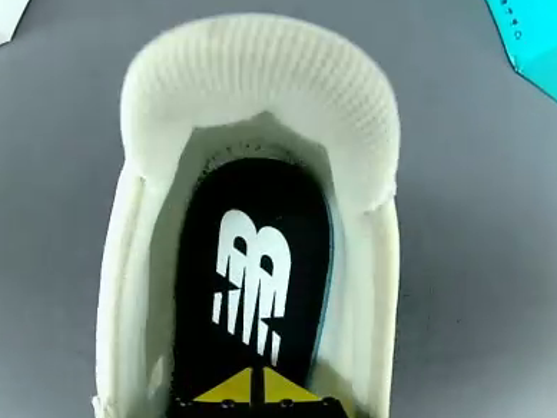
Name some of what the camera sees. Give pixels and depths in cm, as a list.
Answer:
- black insole (252, 266): 11.8 cm

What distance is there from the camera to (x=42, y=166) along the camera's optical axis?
0.14 m

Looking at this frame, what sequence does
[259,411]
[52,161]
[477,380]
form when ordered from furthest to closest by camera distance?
[477,380], [52,161], [259,411]

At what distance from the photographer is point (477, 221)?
0.17 m

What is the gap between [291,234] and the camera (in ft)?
0.40

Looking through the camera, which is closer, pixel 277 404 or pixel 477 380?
pixel 277 404

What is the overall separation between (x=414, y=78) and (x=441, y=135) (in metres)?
0.04

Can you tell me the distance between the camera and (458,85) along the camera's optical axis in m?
0.17

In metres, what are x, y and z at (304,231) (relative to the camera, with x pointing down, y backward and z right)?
(0.009, -0.122, 0.010)

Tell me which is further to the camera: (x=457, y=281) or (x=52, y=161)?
(x=457, y=281)

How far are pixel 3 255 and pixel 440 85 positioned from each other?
303 mm

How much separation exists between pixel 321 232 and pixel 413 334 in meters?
0.10

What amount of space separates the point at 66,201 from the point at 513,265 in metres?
0.30

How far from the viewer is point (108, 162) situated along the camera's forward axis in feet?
0.47

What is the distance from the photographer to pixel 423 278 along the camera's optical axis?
0.521ft

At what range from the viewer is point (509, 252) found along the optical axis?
0.559ft

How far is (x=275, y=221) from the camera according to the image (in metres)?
0.12

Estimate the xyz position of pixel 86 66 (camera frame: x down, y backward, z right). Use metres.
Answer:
(-0.094, -0.144, -0.114)
